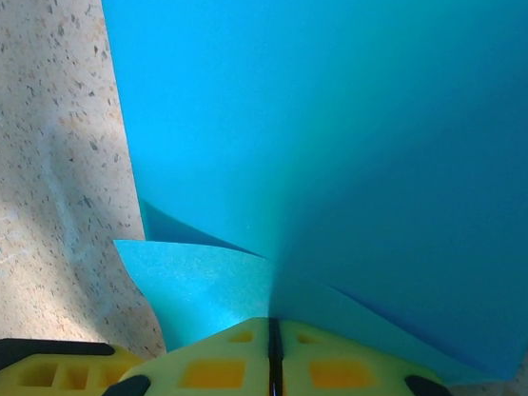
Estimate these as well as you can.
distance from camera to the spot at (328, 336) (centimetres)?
8 centimeters
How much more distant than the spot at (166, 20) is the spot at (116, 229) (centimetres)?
5 centimeters
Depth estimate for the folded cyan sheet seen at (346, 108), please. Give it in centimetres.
6 centimeters
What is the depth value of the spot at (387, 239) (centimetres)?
7 centimeters
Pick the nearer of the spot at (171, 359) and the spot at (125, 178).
The spot at (171, 359)
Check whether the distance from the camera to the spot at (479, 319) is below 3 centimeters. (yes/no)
No
